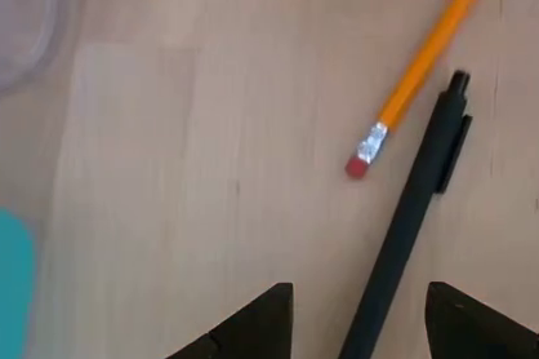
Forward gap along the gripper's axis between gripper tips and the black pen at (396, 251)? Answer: 31mm in the pointing direction.
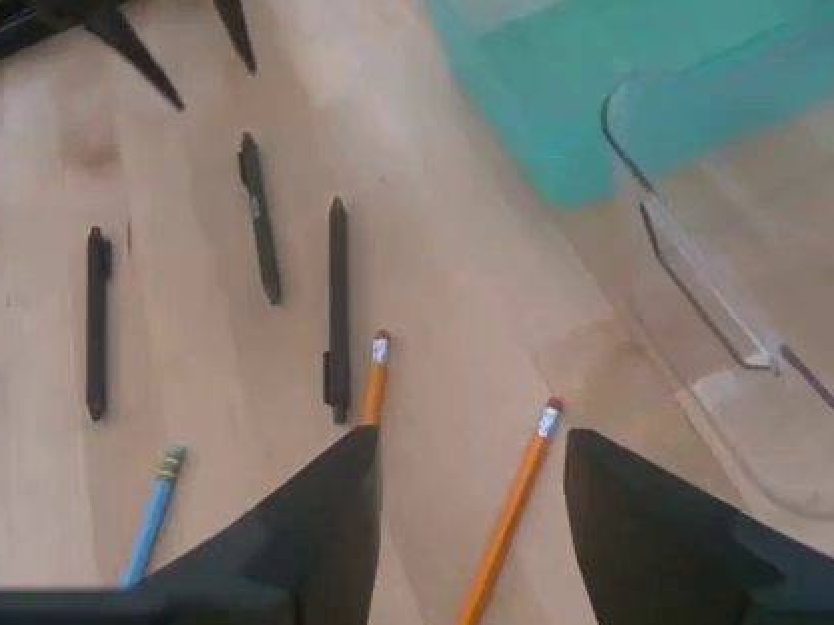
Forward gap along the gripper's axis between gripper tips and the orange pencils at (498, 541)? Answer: 132mm in the pointing direction.
